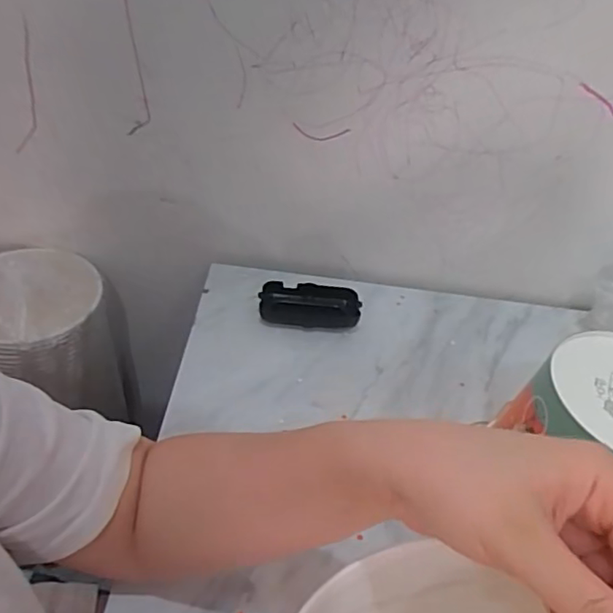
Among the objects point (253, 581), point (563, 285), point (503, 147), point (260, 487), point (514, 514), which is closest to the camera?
point (514, 514)

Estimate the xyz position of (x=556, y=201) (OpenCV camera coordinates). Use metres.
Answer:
(0.270, -0.113, 0.620)

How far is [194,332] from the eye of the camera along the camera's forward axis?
621 mm

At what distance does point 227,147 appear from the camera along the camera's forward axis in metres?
0.630

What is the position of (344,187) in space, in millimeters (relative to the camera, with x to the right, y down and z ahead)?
(42, -133, 644)

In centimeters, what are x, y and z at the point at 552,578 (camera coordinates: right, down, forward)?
(9.0, 9.9, 20.9)

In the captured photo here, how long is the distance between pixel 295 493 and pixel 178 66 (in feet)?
1.493

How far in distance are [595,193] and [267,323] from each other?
0.378m

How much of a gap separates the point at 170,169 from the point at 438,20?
0.320m

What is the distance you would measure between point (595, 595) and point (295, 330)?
45.5 cm

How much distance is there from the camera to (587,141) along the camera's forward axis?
22.55 inches

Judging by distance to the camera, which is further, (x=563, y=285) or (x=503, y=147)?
(x=563, y=285)

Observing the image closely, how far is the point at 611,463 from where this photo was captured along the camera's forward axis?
228 mm

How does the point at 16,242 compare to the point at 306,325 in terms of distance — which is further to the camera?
the point at 16,242

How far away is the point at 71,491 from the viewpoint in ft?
1.118

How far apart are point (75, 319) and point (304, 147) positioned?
322 mm

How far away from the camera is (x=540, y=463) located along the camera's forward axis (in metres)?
0.230

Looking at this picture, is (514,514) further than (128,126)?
No

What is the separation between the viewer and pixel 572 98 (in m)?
0.549

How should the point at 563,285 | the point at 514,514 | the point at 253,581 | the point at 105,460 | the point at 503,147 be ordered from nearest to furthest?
1. the point at 514,514
2. the point at 105,460
3. the point at 253,581
4. the point at 503,147
5. the point at 563,285

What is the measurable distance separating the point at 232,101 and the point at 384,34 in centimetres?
16.7

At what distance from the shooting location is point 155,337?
31.19 inches

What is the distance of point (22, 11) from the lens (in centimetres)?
55.2
